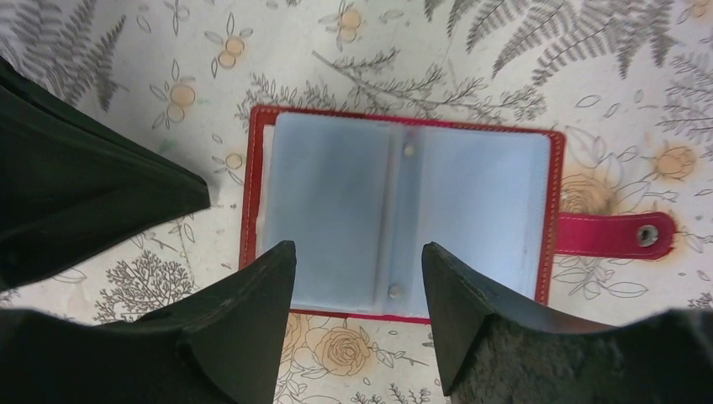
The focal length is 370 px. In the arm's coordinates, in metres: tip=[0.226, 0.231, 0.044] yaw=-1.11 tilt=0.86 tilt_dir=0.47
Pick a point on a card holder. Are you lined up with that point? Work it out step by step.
Card holder: at (379, 187)
Going straight down, the gripper lands at: (359, 242)
Gap right in the image ≈ 0.010 m
Gap up in the image ≈ 0.027 m
Image right, in the arm's axes = (cos(yaw), sin(yaw)) = (cos(-1.11), sin(-1.11)) = (0.445, -0.896)
Image up, in the arm's axes = (-sin(yaw), cos(yaw)) = (0.896, 0.445)
Move = gap right × image right + gap up × image up = 0.010 × (0.445, -0.896) + 0.027 × (0.896, 0.445) = (0.029, 0.003) m
Goal = tip + move = (0.226, 0.231) + (0.029, 0.003) = (0.255, 0.234) m
Length of the move = √(0.029² + 0.003²) = 0.029 m
Lined up (within 0.02 m)? 0.029 ≥ 0.02, so no
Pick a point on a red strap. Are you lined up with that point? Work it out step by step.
Red strap: at (593, 236)
Going straight down, the gripper lands at: (359, 242)
Gap right in the image ≈ 0.119 m
Gap up in the image ≈ 0.001 m
Image right, in the arm's axes = (cos(yaw), sin(yaw)) = (cos(-1.11), sin(-1.11)) = (0.445, -0.896)
Image up, in the arm's axes = (-sin(yaw), cos(yaw)) = (0.896, 0.445)
Move = gap right × image right + gap up × image up = 0.119 × (0.445, -0.896) + 0.001 × (0.896, 0.445) = (0.054, -0.106) m
Goal = tip + move = (0.226, 0.231) + (0.054, -0.106) = (0.280, 0.125) m
Length of the move = √(0.054² + (-0.106)²) = 0.119 m
Lined up (within 0.02 m)? 0.119 ≥ 0.02, so no
